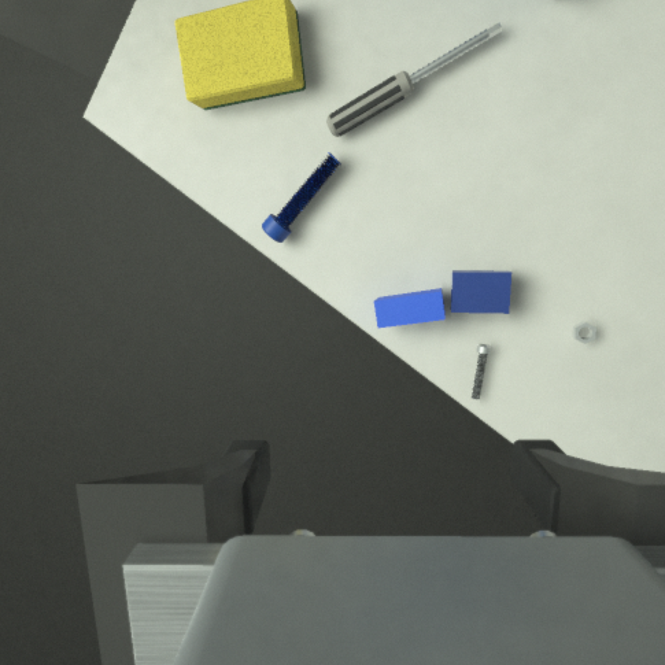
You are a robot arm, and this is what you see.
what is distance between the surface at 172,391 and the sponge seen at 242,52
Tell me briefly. approx 113.6 centimetres
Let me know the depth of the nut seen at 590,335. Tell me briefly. Roughly 40.3 centimetres from the viewpoint.
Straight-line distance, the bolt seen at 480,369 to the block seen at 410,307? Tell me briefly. About 8.7 centimetres, straight-line.
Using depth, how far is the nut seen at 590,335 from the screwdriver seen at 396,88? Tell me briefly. Roughly 25.9 centimetres.
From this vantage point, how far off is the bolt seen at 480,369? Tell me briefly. It's about 42.4 centimetres away.
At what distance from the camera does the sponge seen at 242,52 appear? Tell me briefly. Around 40.1 centimetres.
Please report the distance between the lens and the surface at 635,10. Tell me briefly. The camera is 36.2 centimetres from the surface at 635,10.
